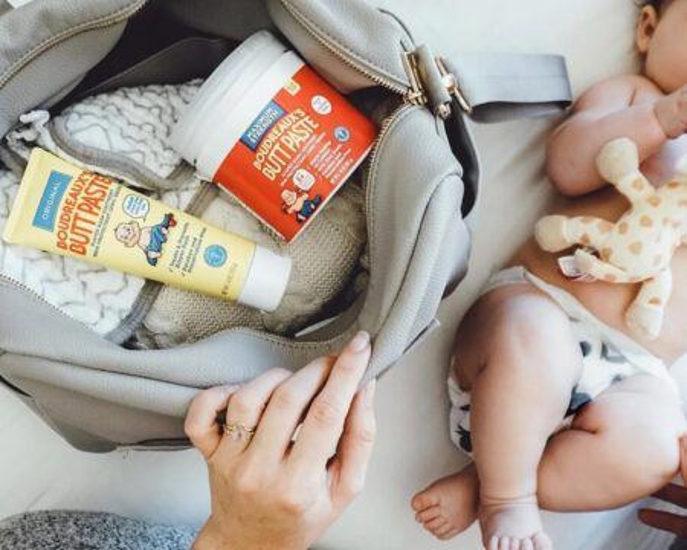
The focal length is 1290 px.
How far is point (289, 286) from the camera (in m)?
0.783
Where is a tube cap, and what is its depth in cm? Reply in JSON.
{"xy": [266, 280], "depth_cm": 75.2}
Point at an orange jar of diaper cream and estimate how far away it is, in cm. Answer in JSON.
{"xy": [274, 135], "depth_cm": 72.9}
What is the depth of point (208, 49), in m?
0.794
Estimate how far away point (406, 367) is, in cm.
87.5
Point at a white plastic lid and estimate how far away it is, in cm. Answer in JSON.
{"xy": [223, 90], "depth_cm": 72.8}
